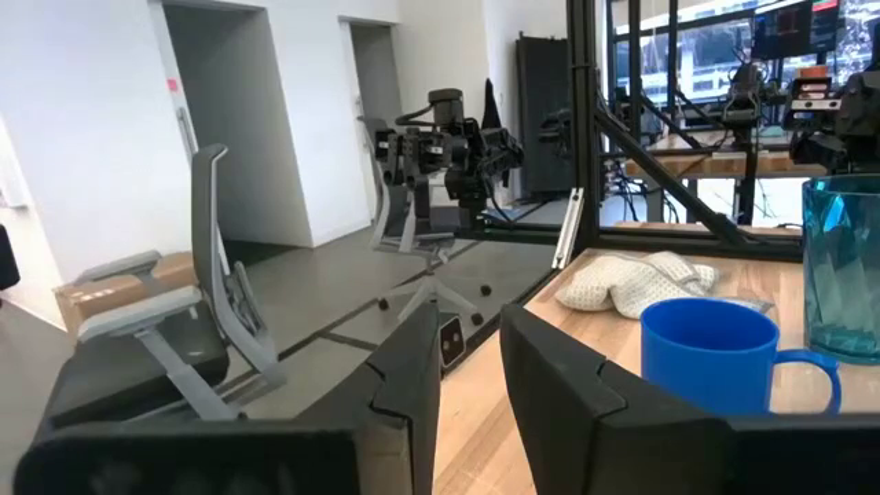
How much reach is still needed along the approach axis to get level with the bright blue mug seen at 710,355? 14.4 cm or so.
Tell me how to nudge the arm so it's aiming right at the bright blue mug seen at 710,355. It needs 16.1 cm right and 10.6 cm down.
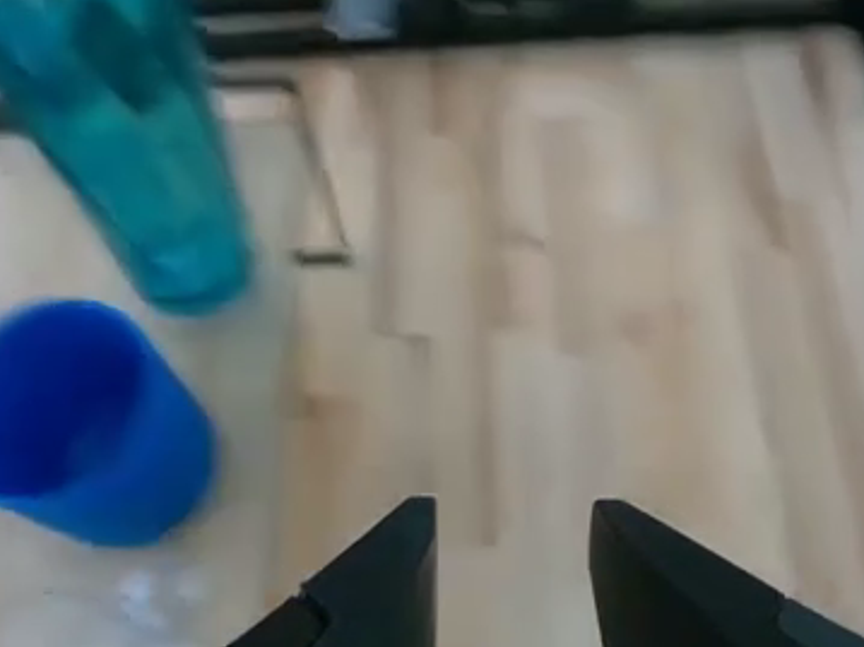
How much reach is still needed along the approach axis to get level with the bright blue mug seen at 66,434? 22.8 cm or so.
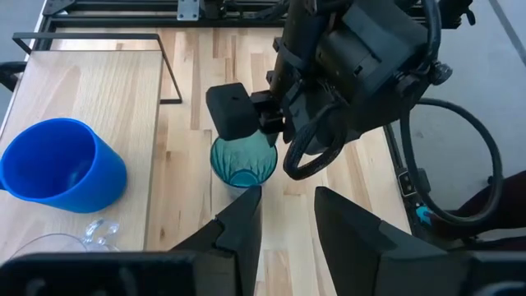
How much reach is still needed along the approach axis to get level with the bright blue mug seen at 62,169? 18.4 cm or so.
